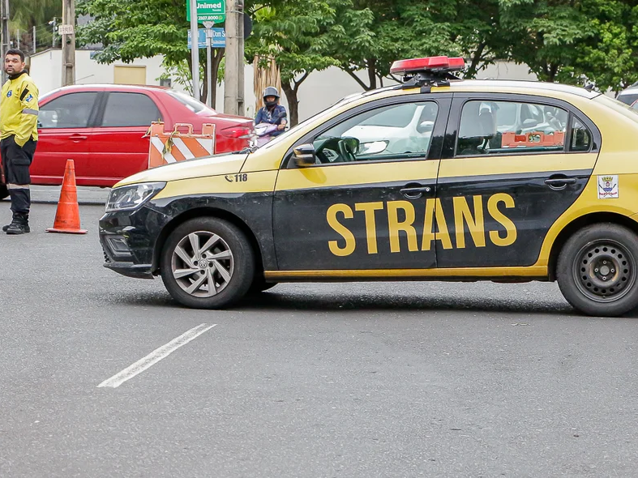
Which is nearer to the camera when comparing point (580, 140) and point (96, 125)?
point (580, 140)

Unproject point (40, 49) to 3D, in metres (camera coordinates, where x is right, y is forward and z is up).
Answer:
(-15.25, 70.86, 10.43)

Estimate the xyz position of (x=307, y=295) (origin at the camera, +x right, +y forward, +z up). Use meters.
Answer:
(-0.09, 9.78, -0.43)

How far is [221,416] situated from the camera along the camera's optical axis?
5.70 metres

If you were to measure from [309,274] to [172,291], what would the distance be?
98cm

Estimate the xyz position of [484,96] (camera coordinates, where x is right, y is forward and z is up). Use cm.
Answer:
(110, 853, 96)

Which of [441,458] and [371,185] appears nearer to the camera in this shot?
[441,458]

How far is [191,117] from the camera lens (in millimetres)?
17748

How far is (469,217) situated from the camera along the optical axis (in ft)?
27.8

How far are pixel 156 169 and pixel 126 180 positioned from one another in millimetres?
227

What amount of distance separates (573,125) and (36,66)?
46522mm

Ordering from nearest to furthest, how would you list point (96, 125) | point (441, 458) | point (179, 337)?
point (441, 458)
point (179, 337)
point (96, 125)

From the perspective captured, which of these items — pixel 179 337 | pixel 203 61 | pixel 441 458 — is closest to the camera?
pixel 441 458

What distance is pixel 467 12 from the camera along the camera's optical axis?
40.4 meters

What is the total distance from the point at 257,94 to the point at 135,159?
64.9ft

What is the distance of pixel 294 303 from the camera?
930cm

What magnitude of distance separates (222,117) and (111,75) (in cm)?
3556

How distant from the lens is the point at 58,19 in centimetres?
6203

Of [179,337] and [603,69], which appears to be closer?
[179,337]

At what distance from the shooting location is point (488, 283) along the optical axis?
10.7 m

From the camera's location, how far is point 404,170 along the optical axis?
853 centimetres

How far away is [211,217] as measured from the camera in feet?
28.9

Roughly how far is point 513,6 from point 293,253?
31908 mm
